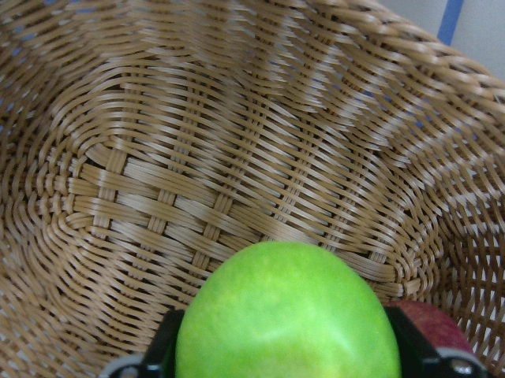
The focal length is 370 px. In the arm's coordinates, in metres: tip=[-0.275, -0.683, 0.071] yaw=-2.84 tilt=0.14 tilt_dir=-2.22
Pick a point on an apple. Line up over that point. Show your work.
Apple: at (285, 311)
Going straight down, the gripper lands at: (281, 320)
Gap right in the image ~ -0.006 m
Gap up in the image ~ 0.021 m
Image right, in the arm's axes = (cos(yaw), sin(yaw)) = (cos(-2.84), sin(-2.84)) = (-0.955, -0.297)
Image up, in the arm's axes = (-sin(yaw), cos(yaw)) = (0.297, -0.955)
Move = gap right * image right + gap up * image up = -0.006 * (-0.955, -0.297) + 0.021 * (0.297, -0.955) = (0.012, -0.018) m
New position = tip + move = (-0.275, -0.683) + (0.012, -0.018) = (-0.263, -0.701) m
Distance to move = sqrt(0.012**2 + (-0.018)**2) = 0.022 m
Lined up before the move (within 0.02 m)? 0.022 >= 0.02, so no
